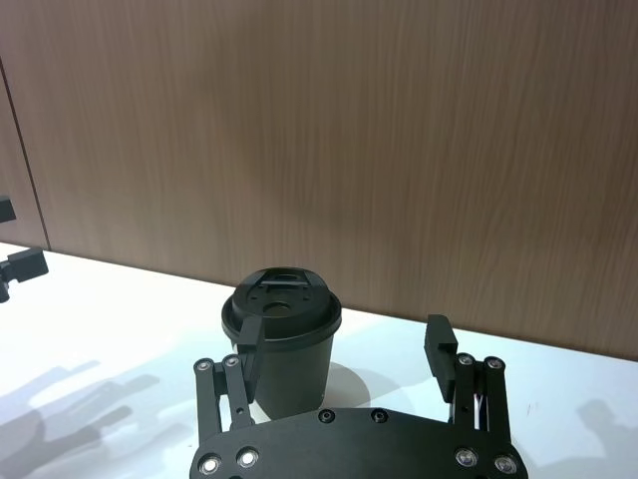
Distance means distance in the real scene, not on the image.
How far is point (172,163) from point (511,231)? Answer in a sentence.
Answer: The distance is about 393 millimeters.
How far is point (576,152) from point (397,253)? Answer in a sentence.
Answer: The distance is about 191 millimeters.
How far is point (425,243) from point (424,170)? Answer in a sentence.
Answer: The distance is about 79 millimeters.
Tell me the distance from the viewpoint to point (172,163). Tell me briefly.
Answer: 483 millimeters or so.
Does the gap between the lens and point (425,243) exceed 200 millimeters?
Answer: Yep.
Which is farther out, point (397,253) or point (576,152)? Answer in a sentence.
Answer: My answer is point (397,253).
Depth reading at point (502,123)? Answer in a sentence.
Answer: It's about 349 millimeters away.
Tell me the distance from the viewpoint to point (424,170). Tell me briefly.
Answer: About 387 millimeters from the camera.
